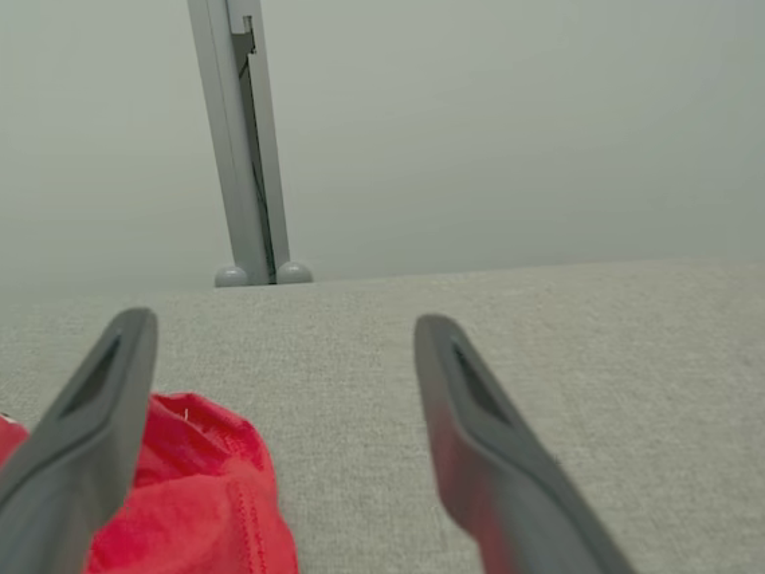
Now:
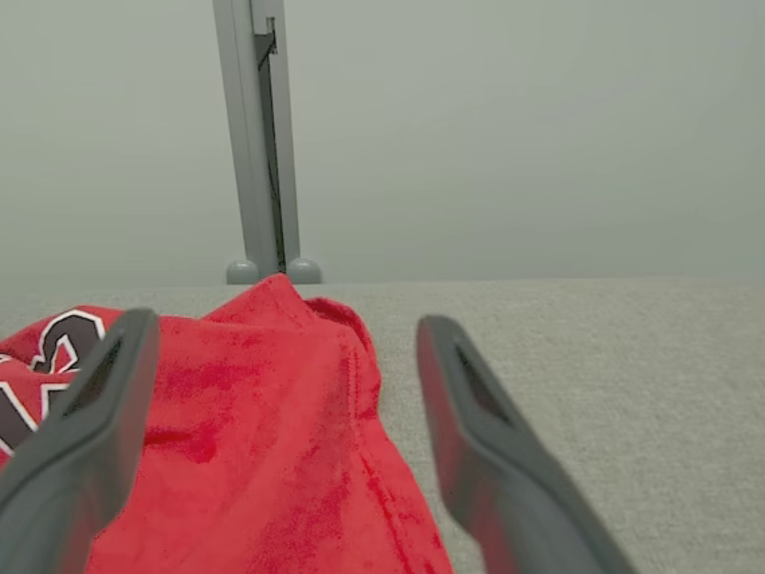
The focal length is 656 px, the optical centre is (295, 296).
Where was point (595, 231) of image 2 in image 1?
[589, 220]
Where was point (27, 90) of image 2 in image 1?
[2, 101]
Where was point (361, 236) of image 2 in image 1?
[350, 236]
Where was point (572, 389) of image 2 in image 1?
[575, 373]
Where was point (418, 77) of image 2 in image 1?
[400, 69]
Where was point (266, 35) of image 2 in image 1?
[244, 34]
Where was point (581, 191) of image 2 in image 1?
[573, 179]
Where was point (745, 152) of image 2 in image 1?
[738, 131]
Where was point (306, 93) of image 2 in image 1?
[287, 91]
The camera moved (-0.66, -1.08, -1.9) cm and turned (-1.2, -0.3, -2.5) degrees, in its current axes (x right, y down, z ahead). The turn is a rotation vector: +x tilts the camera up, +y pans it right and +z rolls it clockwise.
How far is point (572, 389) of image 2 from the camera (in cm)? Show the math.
Match in image 1: (575, 373)
Lens distortion: small
With the camera's turn undone = (575, 373) rotated by (1.2, 0.3, 2.5) degrees = (575, 371)
Parallax in y = 371 − 389 = -18 px
Pixels from centre = 371 − 296 = 75 px
Depth = (focal length × move down − pixels from centre × move ahead) ÷ parallax = (656 × (-1.08) − 75 × (-1.9)) ÷ (-18) = (-708.48 − (-142.5)) ÷ (-18) = -565.98 ÷ (-18) = 31.4 cm
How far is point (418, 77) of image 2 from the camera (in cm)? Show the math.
Match in image 1: (400, 69)
Lens distortion: small
With the camera's turn undone = (400, 69) rotated by (1.2, 0.3, 2.5) degrees = (415, 58)
Parallax in y = 58 − 77 = -19 px
Pixels from centre = 58 − 296 = -238 px
Depth = (focal length × move down − pixels from centre × move ahead) ÷ parallax = (656 × (-1.08) − (-238) × (-1.9)) ÷ (-19) = (-708.48 − 452.2) ÷ (-19) = -1160.68 ÷ (-19) = 61.1 cm
